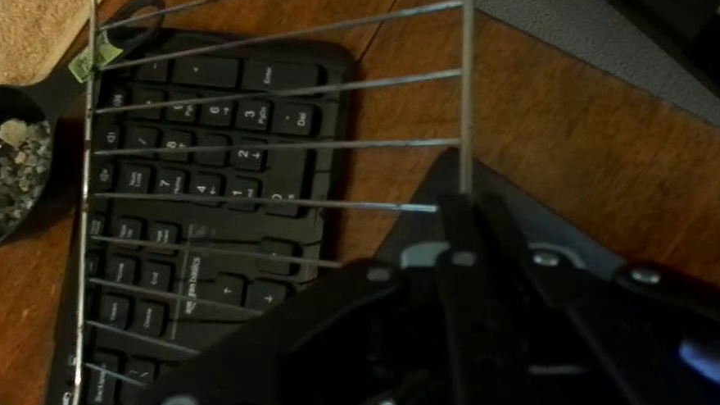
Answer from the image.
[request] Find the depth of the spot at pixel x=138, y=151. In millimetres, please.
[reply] The depth is 296 mm.
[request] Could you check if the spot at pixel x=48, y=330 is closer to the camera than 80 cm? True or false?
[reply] True.
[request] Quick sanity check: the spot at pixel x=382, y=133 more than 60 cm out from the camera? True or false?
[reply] False.
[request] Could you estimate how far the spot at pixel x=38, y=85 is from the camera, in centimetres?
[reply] Somewhere near 31.9 cm.
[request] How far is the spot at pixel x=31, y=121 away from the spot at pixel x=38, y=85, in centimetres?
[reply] 2.2 cm
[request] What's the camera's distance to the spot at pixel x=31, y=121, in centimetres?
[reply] Its depth is about 32.7 cm.
